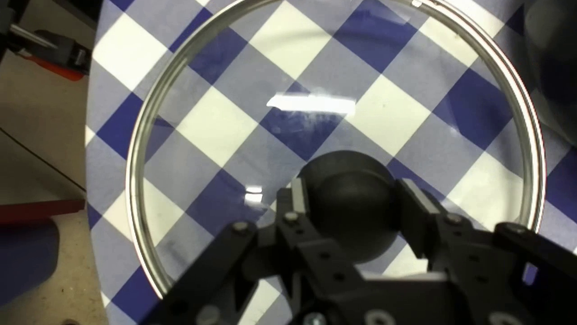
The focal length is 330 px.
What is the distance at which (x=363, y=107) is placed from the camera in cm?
23.3

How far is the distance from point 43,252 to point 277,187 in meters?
0.96

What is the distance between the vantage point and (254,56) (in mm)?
238

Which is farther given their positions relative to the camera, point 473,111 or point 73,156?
point 73,156

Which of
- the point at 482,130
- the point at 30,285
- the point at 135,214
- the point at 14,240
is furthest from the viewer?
the point at 30,285

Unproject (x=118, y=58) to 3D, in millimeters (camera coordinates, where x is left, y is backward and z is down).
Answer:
(125, -244, -78)

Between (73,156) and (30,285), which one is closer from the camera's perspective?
(30,285)

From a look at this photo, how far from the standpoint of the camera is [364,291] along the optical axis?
8.2 cm

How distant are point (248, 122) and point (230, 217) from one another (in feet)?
0.23

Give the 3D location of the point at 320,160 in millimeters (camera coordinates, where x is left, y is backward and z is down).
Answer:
(-16, -171, -2)

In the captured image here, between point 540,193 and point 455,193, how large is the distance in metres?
0.05

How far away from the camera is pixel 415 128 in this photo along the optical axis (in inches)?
9.09

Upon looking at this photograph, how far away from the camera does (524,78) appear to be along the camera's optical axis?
8.93 inches

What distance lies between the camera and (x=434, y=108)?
0.23 m

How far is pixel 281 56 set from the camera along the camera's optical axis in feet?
0.78

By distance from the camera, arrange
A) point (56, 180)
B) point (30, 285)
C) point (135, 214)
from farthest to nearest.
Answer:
point (56, 180), point (30, 285), point (135, 214)

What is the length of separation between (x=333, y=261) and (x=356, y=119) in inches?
6.06

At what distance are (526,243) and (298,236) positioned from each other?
7.5cm

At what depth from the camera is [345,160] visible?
0.17 metres

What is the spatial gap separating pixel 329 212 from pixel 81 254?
1.08 m

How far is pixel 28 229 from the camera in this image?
87.7 cm

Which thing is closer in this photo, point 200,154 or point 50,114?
point 200,154

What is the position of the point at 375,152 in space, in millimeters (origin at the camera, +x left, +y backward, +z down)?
(-61, -232, -8)
